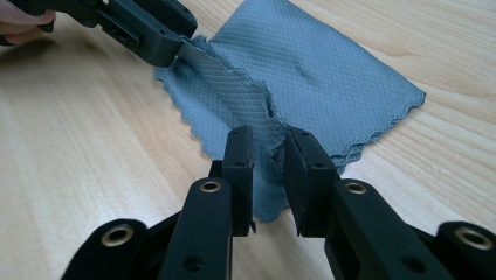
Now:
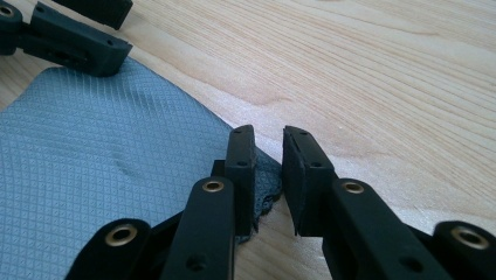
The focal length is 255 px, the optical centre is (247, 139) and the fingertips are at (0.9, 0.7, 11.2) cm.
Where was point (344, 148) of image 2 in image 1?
[467, 90]
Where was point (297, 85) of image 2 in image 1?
[425, 47]
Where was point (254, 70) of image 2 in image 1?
[388, 34]
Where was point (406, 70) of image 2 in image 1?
out of view
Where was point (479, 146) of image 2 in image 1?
out of view
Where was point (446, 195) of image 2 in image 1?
out of view
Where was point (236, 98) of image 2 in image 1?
[375, 50]
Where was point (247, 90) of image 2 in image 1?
[383, 46]
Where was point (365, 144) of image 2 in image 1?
[485, 89]
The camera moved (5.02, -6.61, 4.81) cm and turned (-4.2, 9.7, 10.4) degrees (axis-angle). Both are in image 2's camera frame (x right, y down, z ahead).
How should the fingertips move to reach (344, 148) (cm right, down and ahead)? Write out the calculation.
Match in image 1: (467, 90)
Lens distortion: small
With the camera's turn undone = (467, 90) rotated by (4.2, -9.7, -10.4) degrees = (392, 45)
Disparity in y = 45 − 148 = -103 px
Pixels from centre = 45 − 139 = -94 px
Depth = (focal length × move down − pixels from centre × move ahead) / disparity = (255 × (-6.61) − (-94) × 4.81) / (-103) = (-1685.55 − (-452.14)) / (-103) = -1233.41 / (-103) = 12.0 cm
Right of the camera = (x − centre x) × depth / focal length = (344 − 247) × 12.0 / 255 = 4.6 cm
Down from the camera = (y − centre y) × depth / focal length = (148 − 139) × 12.0 / 255 = 0.4 cm
Offset = (right, down, depth) − fingertips = (4.6, 0.4, 12.0) − (0.9, 0.7, 11.2) = (3.7, -0.3, 0.8) cm
Between the fingers? maybe
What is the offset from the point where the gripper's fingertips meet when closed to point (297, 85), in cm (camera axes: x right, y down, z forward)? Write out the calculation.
Match in image 1: (425, 47)
Lens distortion: small
With the camera's turn undone = (425, 47) rotated by (4.2, -9.7, -10.4) degrees = (353, 9)
Disparity in y = 9 − 85 = -76 px
Pixels from centre = 9 − 139 = -130 px
Depth = (focal length × move down − pixels from centre × move ahead) / disparity = (255 × (-6.61) − (-130) × 4.81) / (-76) = (-1685.55 − (-625.3)) / (-76) = -1060.25 / (-76) = 14.0 cm
Right of the camera = (x − centre x) × depth / focal length = (297 − 247) × 14.0 / 255 = 2.7 cm
Down from the camera = (y − centre y) × depth / focal length = (85 − 139) × 14.0 / 255 = -3.0 cm
Offset = (right, down, depth) − fingertips = (2.7, -3.0, 14.0) − (0.9, 0.7, 11.2) = (1.8, -3.7, 2.8) cm
Between the fingers? no
